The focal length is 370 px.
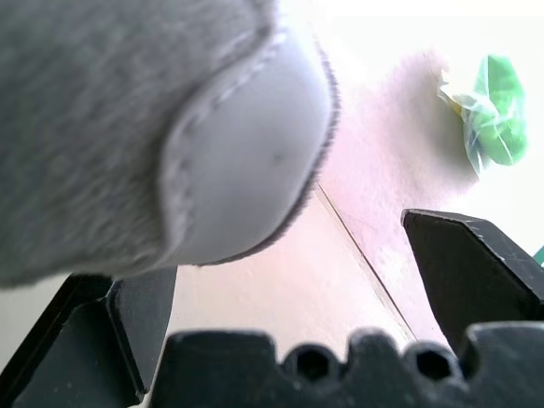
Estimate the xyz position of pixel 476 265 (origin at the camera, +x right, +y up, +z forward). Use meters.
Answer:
(0.040, -0.012, 0.072)

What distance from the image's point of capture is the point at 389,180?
281mm

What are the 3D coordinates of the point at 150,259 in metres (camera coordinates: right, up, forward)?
(-0.020, -0.009, 0.061)

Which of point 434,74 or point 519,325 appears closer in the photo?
point 519,325

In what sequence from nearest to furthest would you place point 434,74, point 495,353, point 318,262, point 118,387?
point 495,353, point 118,387, point 318,262, point 434,74

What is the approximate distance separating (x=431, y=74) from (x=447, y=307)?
0.954ft

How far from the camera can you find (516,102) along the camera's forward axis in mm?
305

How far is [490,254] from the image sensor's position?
0.223 feet

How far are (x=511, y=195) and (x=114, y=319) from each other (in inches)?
16.00

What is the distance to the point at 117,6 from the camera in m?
0.050

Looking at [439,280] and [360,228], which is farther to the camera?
[360,228]

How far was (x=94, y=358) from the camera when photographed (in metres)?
0.064

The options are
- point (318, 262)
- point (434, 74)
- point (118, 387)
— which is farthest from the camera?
point (434, 74)

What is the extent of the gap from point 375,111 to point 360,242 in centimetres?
10.4

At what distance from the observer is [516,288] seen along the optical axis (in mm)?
62

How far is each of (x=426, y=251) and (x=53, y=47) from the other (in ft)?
0.288

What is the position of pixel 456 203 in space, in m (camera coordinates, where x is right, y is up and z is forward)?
(0.160, 0.000, 0.320)

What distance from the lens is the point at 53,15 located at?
4.8cm

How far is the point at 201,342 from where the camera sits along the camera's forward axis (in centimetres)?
5.0

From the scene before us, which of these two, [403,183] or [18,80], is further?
[403,183]

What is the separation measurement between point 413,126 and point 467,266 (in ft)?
0.833

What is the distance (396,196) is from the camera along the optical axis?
0.282 meters
